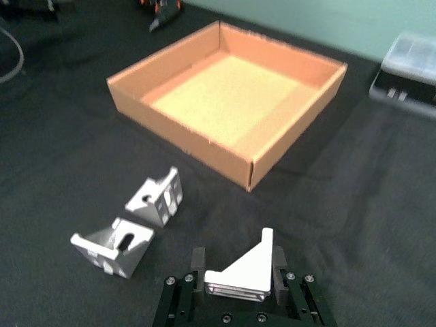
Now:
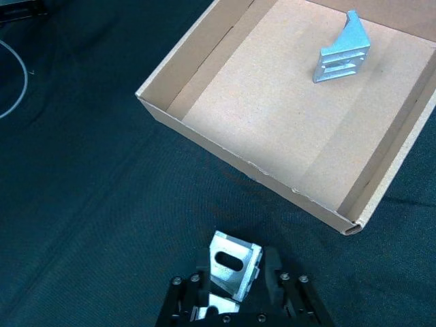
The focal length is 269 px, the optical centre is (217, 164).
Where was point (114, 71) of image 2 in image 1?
[94, 79]
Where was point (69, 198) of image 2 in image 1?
[24, 153]
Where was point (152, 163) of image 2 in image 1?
[107, 136]
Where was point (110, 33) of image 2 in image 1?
[98, 59]
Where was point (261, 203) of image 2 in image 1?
[189, 167]
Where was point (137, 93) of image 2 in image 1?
[108, 81]
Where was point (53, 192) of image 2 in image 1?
[11, 147]
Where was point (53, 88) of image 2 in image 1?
[38, 83]
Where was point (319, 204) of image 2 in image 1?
[226, 149]
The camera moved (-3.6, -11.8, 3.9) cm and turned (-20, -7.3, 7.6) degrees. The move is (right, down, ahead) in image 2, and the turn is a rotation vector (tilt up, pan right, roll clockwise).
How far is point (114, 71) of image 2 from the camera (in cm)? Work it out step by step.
Match in image 1: (94, 79)
Lens distortion: small
Without the rotation = (94, 79) rotated by (20, 7.3, -7.6) degrees = (98, -15)
Disparity in y = -15 - 71 = -86 px
Pixels from centre = -15 - 164 = -179 px
Depth = (focal length * move down - pixels from centre * move ahead) / disparity = (269 * (-11.8) - (-179) * 3.9) / (-86) = (-3174.2 - (-698.1)) / (-86) = -2476.1 / (-86) = 28.8 cm
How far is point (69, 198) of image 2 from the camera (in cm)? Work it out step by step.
Match in image 1: (24, 153)
Lens distortion: small
Without the rotation = (24, 153) rotated by (20, 7.3, -7.6) degrees = (57, 83)
Disparity in y = 83 - 198 = -115 px
Pixels from centre = 83 - 164 = -81 px
Depth = (focal length * move down - pixels from centre * move ahead) / disparity = (269 * (-11.8) - (-81) * 3.9) / (-115) = (-3174.2 - (-315.9)) / (-115) = -2858.3 / (-115) = 24.9 cm
